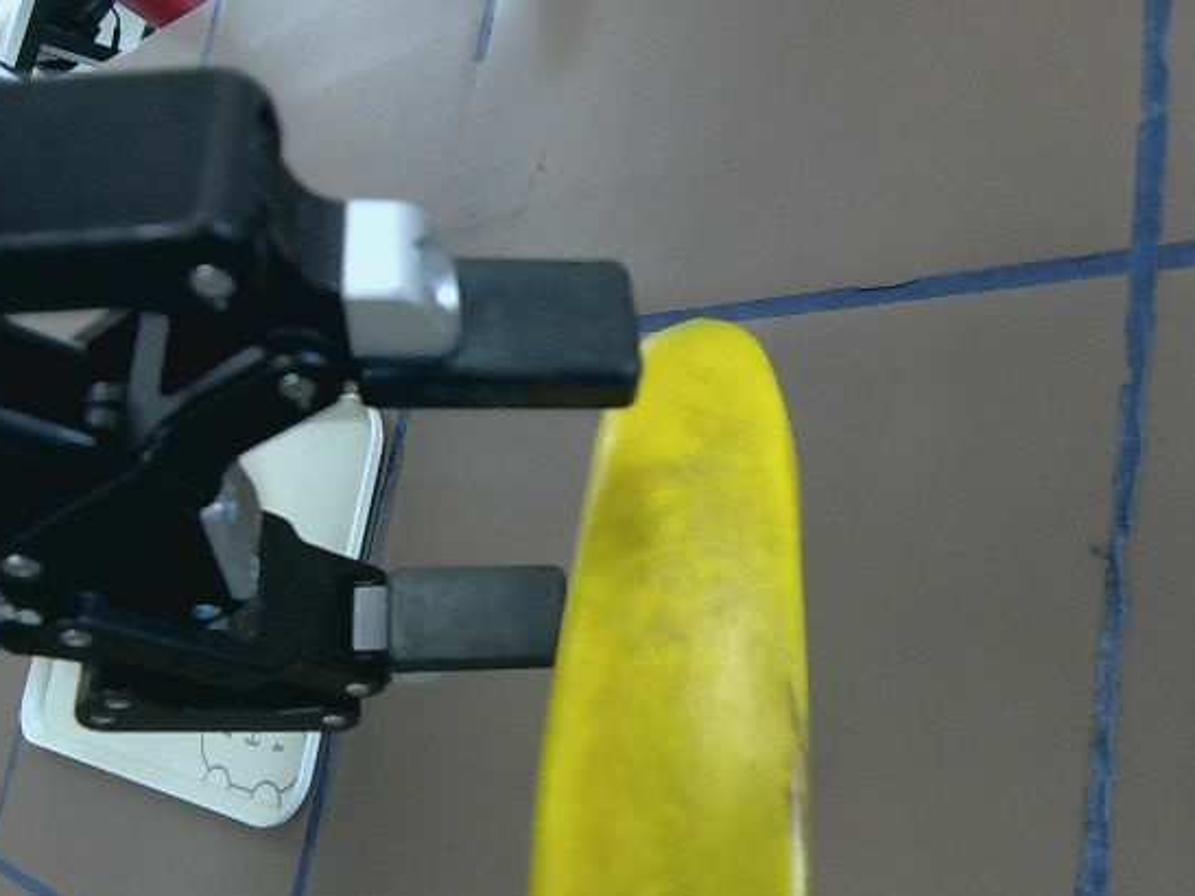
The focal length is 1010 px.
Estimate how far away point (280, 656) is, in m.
0.204
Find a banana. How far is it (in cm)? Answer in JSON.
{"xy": [667, 883], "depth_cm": 11.7}
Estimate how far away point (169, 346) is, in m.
0.136
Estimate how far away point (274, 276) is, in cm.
12.3
